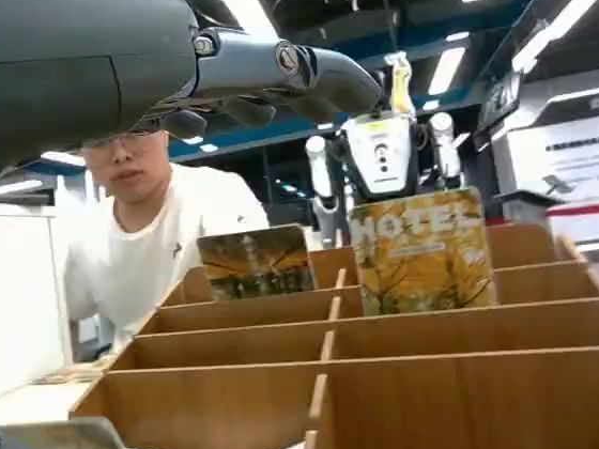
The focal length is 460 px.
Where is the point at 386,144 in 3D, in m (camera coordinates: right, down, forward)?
(0.320, -0.298, 1.736)

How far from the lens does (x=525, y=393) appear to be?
5.34 inches

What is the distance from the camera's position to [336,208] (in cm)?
178.3

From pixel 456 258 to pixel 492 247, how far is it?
0.033 meters

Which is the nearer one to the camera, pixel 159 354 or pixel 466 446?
pixel 466 446

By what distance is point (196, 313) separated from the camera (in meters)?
0.216

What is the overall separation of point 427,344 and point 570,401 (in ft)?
0.144

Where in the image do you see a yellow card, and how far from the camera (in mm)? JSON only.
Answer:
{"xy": [423, 249], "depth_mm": 182}

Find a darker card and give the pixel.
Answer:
(258, 261)

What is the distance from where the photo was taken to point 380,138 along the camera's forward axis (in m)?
1.742

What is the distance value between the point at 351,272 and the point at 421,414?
84mm

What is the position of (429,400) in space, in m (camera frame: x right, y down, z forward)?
(0.039, 0.053, 0.143)

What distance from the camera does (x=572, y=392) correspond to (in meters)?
0.132

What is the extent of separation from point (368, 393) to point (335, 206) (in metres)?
1.644

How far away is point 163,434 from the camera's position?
0.560ft

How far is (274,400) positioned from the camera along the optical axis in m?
0.158

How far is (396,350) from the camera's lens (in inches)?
6.52
